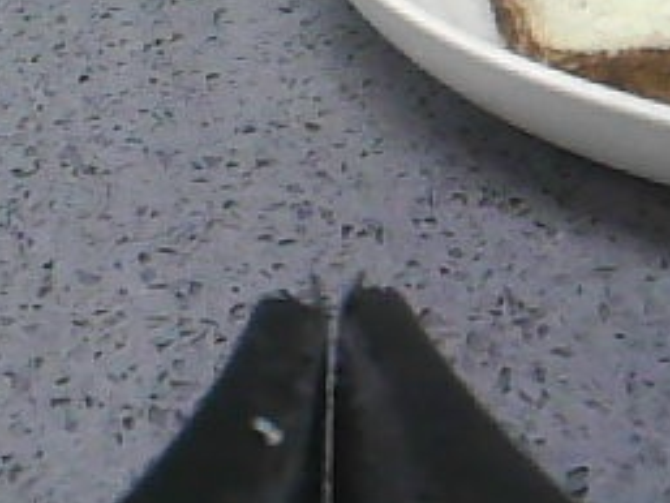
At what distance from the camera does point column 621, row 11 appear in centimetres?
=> Close to 21.9 cm.
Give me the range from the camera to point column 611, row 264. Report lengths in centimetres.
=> The camera is 19.6 cm from point column 611, row 264.
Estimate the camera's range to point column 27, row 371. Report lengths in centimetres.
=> I'd estimate 18.0 cm.
